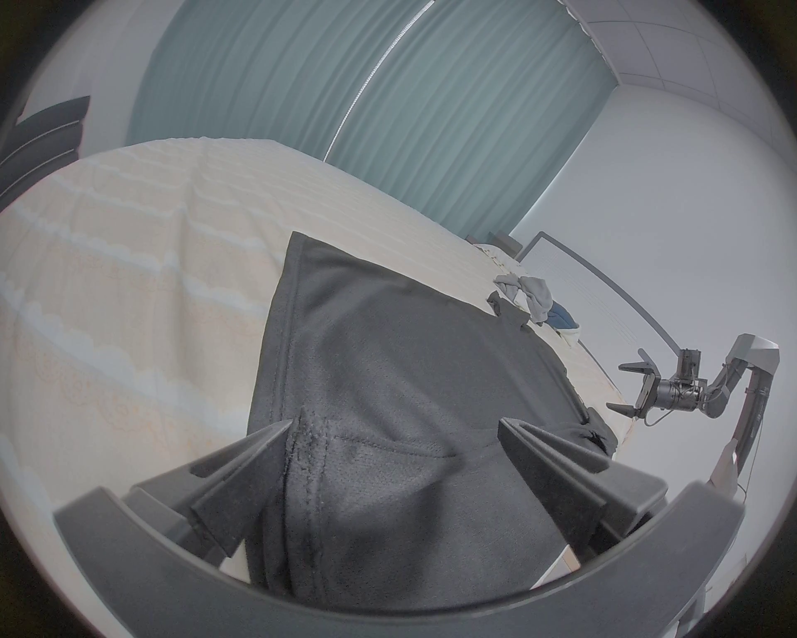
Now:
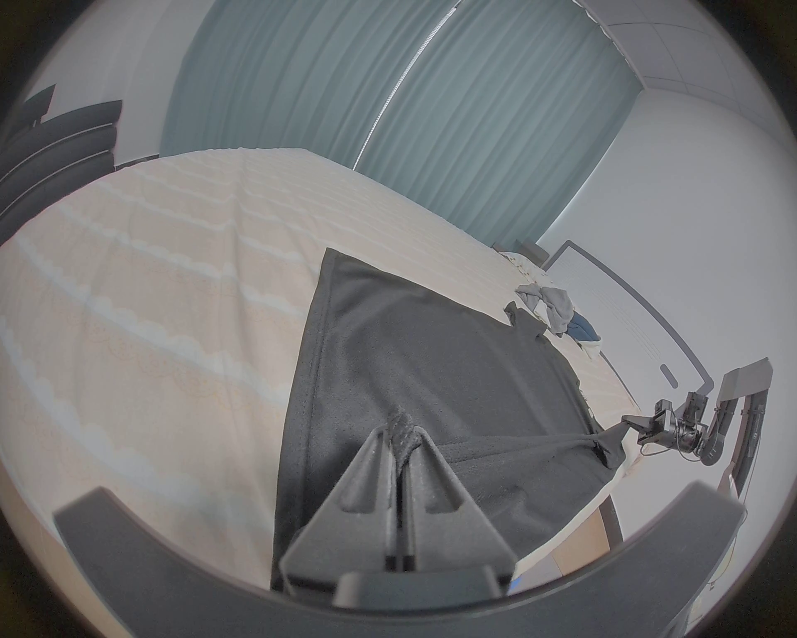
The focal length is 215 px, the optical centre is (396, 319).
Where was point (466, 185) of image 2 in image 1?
[439, 177]
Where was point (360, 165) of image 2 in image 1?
[329, 158]
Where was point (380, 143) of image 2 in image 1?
[351, 135]
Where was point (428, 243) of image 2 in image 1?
[405, 233]
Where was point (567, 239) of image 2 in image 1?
[540, 231]
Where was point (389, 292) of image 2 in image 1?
[368, 282]
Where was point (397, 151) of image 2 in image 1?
[369, 143]
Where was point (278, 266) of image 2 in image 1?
[234, 254]
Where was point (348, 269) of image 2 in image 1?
[319, 256]
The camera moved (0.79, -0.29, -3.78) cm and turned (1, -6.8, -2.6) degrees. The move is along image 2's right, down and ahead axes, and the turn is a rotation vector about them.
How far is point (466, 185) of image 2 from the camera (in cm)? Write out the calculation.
Same point in image 1: (439, 177)
Lens distortion: too large to triangulate
Depth by eye: about 139.8 cm
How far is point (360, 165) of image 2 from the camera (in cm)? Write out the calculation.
Same point in image 1: (329, 158)
Lens distortion: too large to triangulate
Depth by eye: about 124.5 cm
